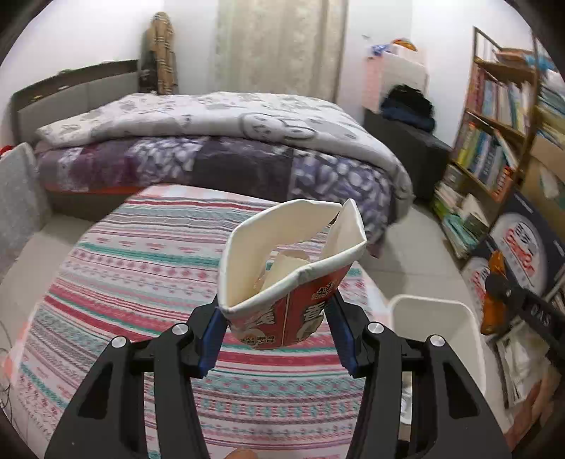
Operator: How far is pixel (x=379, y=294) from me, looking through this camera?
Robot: About 33.4 centimetres
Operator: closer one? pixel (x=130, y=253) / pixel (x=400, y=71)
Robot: Pixel (x=130, y=253)
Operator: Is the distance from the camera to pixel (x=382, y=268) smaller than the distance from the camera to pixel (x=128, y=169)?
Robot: Nope
